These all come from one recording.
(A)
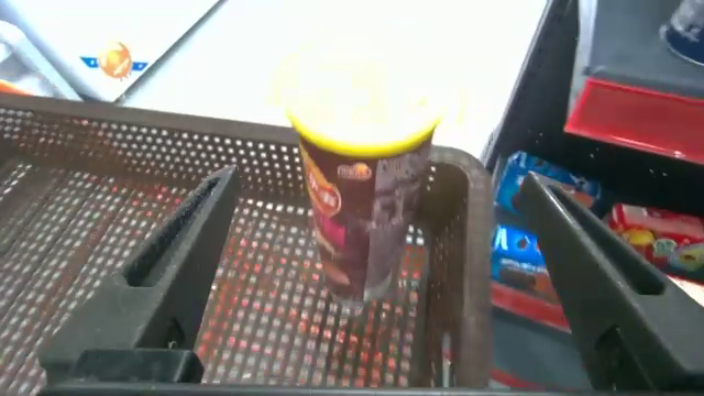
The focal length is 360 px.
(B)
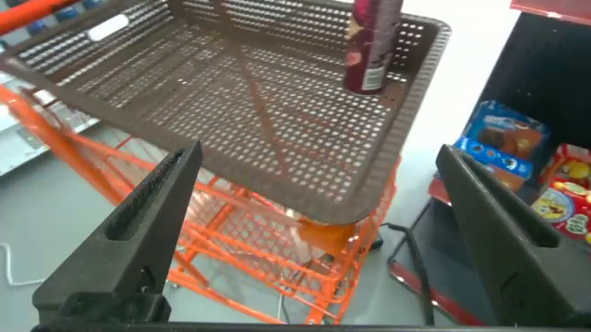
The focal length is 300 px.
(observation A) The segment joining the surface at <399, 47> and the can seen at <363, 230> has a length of 89 mm.
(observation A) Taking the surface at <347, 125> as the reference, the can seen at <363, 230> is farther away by 48 mm.
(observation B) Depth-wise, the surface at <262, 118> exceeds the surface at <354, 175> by 81 mm.
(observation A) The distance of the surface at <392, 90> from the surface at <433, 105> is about 18 mm.
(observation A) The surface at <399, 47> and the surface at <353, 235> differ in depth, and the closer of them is the surface at <399, 47>.
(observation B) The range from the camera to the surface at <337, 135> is 399 mm.
